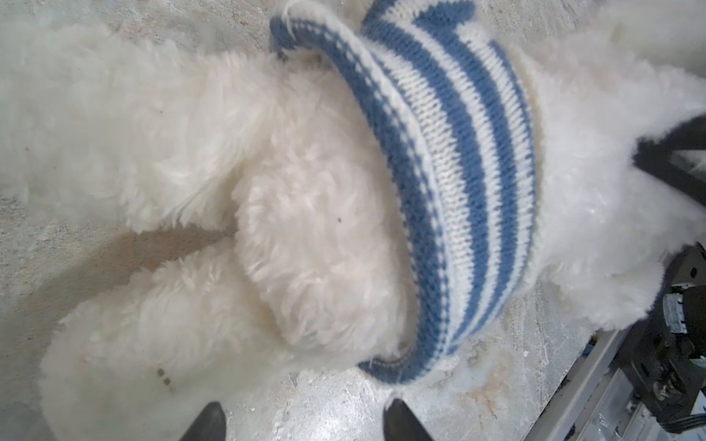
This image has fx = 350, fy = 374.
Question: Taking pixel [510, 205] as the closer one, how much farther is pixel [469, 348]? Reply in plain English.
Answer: About 14.7 centimeters.

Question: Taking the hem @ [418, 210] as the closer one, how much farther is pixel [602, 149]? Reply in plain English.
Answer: About 5.0 centimeters.

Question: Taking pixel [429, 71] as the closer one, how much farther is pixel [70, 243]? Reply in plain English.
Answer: About 6.0 centimeters.

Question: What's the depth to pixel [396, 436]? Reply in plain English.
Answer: It's roughly 8.3 centimeters from the lens.

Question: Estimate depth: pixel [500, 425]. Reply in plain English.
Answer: About 25.8 centimeters.

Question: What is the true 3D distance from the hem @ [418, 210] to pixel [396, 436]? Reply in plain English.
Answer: 5.0 centimeters

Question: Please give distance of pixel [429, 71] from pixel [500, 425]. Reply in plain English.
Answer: roughly 24.7 centimeters

